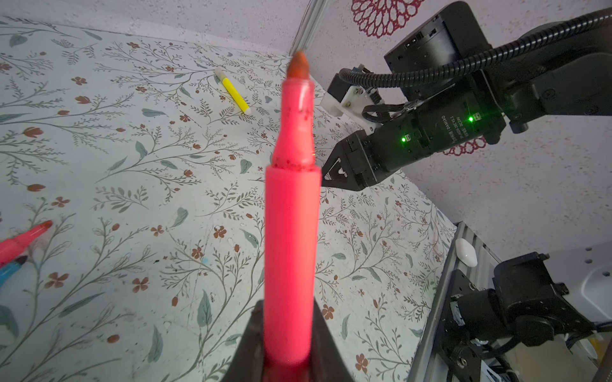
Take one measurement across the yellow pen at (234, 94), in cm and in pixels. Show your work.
Actual size: about 13.1 cm
Edge pixels: (215, 67), (249, 114)
Size in the image = sqrt((249 - 215)^2 + (114 - 67)^2) = 58 px
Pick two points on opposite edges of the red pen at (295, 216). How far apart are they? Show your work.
Actual size: about 1.5 cm
Edge pixels: (265, 216), (318, 217)
Size in the image = sqrt((318 - 265)^2 + (217 - 216)^2) = 53 px
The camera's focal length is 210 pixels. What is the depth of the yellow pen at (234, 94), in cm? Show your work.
Depth = focal length * actual size / size in the image = 210 * 13.1 / 58 = 47.4 cm
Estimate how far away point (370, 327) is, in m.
0.292
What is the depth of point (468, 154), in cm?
54.6
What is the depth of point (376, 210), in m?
0.450
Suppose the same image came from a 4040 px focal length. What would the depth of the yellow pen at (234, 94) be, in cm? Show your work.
Depth = focal length * actual size / size in the image = 4040 * 13.1 / 58 = 912.5 cm
